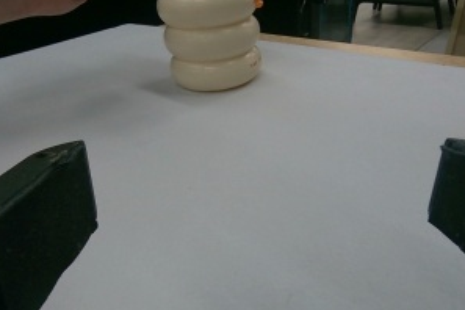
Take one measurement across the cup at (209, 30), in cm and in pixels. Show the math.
Physical size ≈ 9.8 cm
Edges: (164, 30), (259, 32)
Size in the image = sqrt((259 - 164)^2 + (32 - 30)^2) = 95 px
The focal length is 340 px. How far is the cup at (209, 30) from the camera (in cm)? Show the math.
Distance = focal length * physical size / size in the image = 340 * 9.8 / 95 = 35.1 cm
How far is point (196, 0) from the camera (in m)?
0.312
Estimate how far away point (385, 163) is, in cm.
23.1
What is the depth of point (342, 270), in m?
0.164
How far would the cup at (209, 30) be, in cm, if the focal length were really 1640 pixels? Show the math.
Distance = focal length * physical size / size in the image = 1640 * 9.8 / 95 = 169.2 cm
